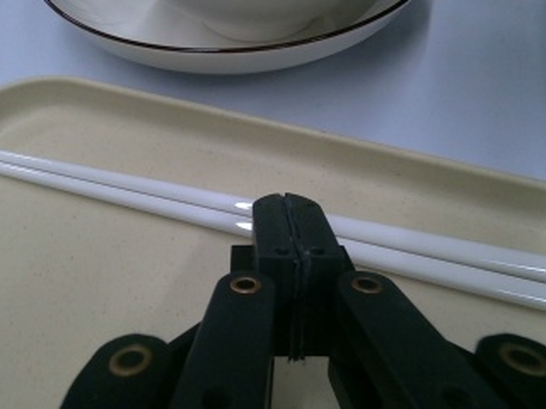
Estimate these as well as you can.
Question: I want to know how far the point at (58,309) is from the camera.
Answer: 10.2 cm

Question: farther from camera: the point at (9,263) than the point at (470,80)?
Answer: No

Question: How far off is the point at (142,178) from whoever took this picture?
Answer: 12.3 cm

